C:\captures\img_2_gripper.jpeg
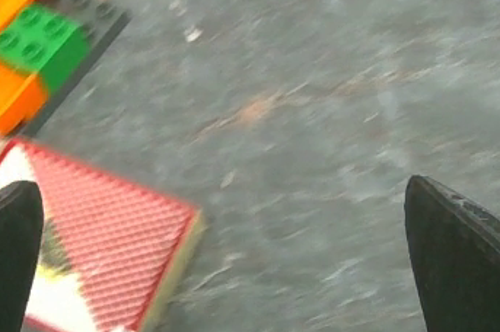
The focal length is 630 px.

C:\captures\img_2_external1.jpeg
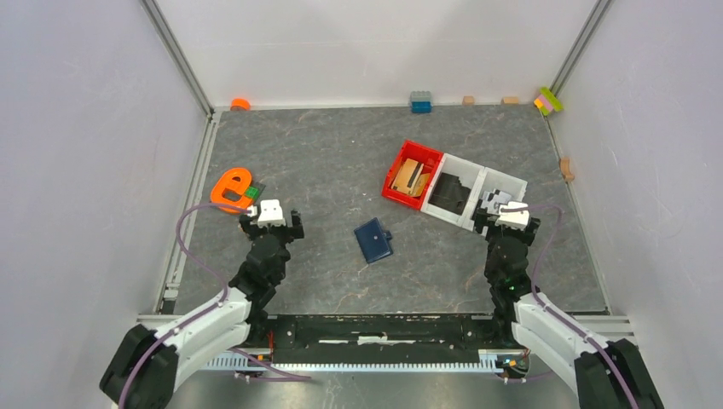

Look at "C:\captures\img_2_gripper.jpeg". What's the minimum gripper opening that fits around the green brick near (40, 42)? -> 3.6 centimeters
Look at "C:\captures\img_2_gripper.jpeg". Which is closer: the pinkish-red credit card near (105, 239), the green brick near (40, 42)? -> the pinkish-red credit card
